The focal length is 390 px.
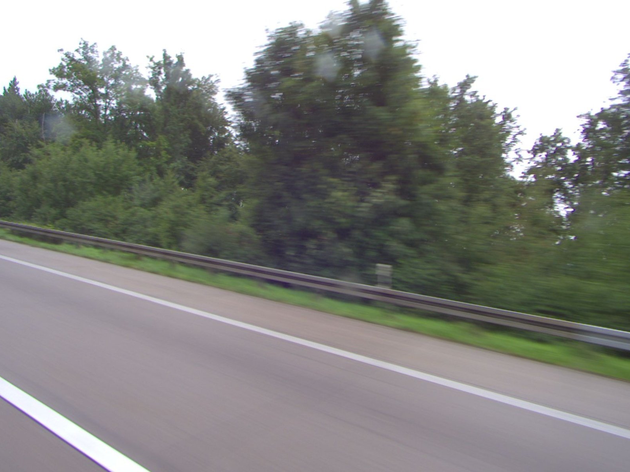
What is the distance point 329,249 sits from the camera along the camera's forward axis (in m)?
13.7

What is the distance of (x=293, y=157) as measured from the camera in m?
14.9

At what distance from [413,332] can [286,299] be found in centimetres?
360

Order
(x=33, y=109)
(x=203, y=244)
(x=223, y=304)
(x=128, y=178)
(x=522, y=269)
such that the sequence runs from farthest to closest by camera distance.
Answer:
(x=128, y=178) > (x=203, y=244) > (x=33, y=109) > (x=522, y=269) > (x=223, y=304)

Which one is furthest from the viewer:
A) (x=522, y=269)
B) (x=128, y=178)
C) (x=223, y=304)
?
(x=128, y=178)

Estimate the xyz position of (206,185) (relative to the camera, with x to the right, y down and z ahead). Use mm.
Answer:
(-7297, -3220, 25802)

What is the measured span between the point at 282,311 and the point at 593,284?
8.82 meters

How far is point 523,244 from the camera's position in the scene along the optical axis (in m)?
13.5

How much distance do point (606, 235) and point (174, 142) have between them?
43.3 metres

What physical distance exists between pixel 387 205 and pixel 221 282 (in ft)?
19.0

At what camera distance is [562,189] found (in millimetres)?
60161

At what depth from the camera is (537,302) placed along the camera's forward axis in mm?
10716

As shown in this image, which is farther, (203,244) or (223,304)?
(203,244)

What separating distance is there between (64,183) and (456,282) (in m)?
25.9

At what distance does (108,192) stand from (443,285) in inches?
914

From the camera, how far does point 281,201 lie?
14247 millimetres

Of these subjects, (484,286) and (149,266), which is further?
(149,266)

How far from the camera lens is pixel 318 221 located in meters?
13.4

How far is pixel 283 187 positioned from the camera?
14.2m

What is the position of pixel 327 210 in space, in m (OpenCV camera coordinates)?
(0.42, -0.87, 13.65)

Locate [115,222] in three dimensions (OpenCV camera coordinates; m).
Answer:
(-11.20, -0.75, 21.47)

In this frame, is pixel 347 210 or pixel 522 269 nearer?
pixel 522 269

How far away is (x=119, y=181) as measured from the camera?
26.5 meters
